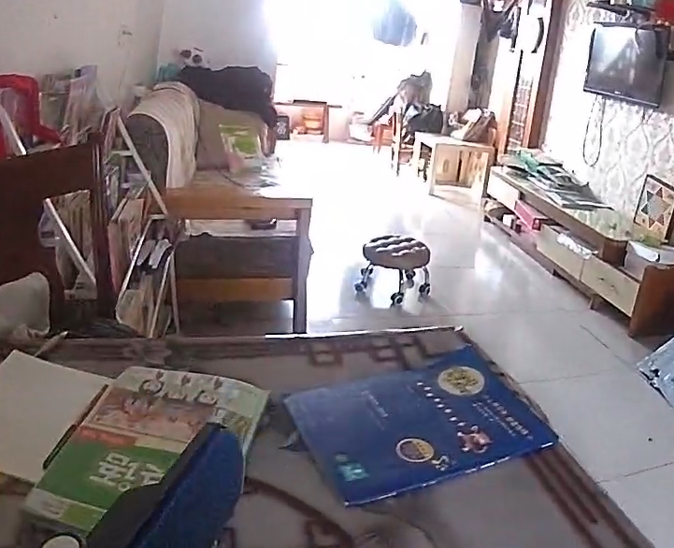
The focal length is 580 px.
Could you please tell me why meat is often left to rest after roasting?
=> So it keeps its juices
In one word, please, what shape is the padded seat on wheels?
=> Round
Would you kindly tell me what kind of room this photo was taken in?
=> It was taken in a bright living room with a pale tiled floor.
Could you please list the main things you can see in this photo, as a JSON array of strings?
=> ["blue book", "green book", "table", "wheeled stool", "sofa with wooden arms", "television", "low cabinet", "bookshelf", "wooden chair"]
Where along the depth axis is the spot at <153, 177>, counting from the camera in m?
=> 2.00
